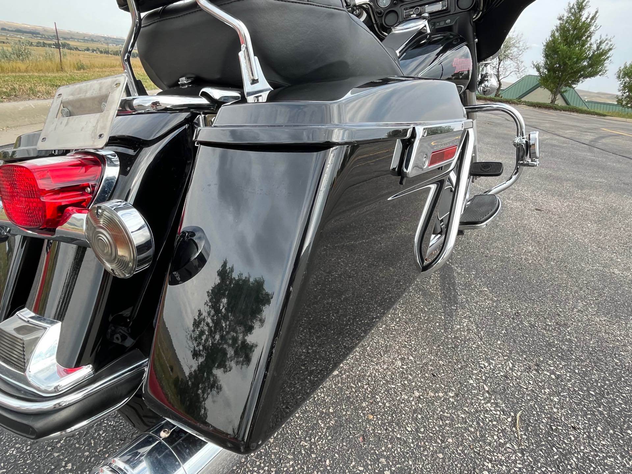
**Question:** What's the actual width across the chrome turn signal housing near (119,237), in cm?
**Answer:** About 8.2 cm.

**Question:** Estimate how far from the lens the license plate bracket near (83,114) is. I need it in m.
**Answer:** It's about 0.543 m away.

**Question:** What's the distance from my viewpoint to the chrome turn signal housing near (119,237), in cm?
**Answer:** Looks like 47.5 cm.

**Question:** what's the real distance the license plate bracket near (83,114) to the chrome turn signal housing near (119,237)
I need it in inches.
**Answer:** Approximately 7.0 in.

